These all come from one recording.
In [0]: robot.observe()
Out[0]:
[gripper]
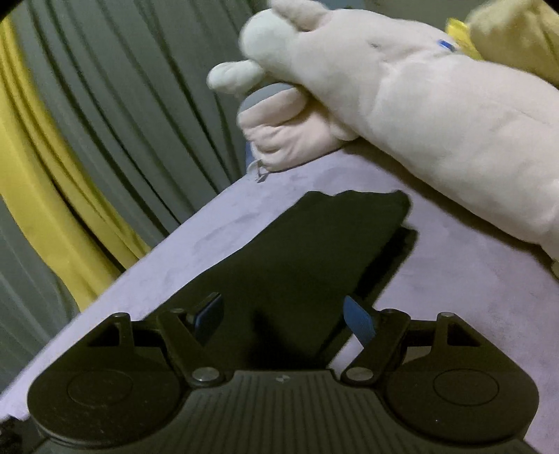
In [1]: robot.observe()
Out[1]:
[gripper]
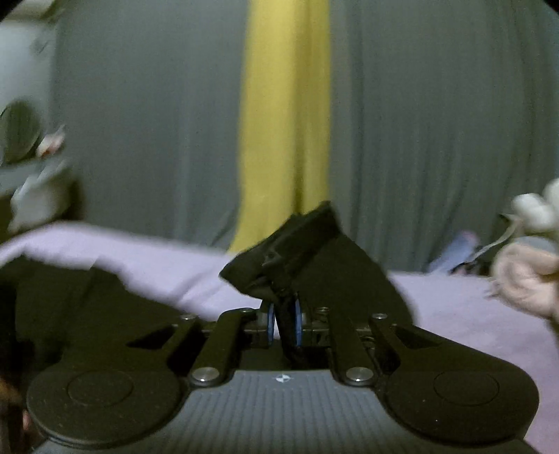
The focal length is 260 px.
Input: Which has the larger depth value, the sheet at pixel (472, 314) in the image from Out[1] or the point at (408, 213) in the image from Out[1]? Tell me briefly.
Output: Farther: the point at (408, 213) in the image from Out[1]
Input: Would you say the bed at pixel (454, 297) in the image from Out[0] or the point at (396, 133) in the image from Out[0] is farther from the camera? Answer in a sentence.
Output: That's the point at (396, 133) in the image from Out[0].
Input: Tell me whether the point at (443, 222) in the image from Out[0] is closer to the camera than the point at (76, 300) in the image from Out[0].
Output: Yes
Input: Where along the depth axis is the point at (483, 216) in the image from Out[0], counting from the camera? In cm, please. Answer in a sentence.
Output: The camera is 18.9 cm from the point at (483, 216) in the image from Out[0].
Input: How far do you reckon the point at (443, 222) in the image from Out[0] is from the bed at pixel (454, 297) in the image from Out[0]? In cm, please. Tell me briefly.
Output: roughly 8.6 cm
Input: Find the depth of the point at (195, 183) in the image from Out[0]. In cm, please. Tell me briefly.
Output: 114.8 cm from the camera.
